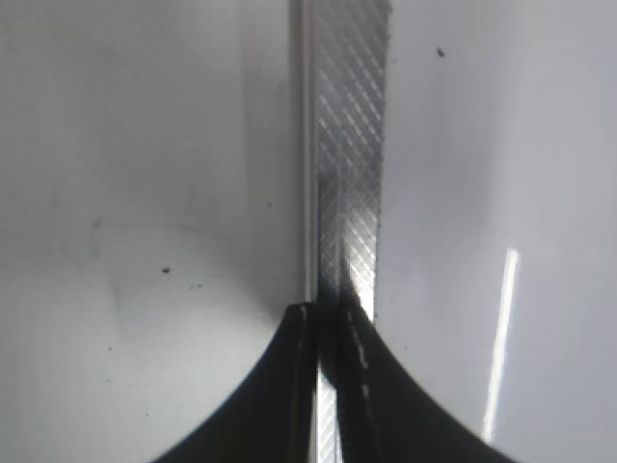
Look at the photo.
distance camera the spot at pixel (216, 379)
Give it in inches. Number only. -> 5.1
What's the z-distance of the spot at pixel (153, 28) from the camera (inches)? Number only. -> 3.9
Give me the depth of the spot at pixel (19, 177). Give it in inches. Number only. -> 4.1
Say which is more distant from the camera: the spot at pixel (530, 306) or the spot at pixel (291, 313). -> spot at pixel (530, 306)
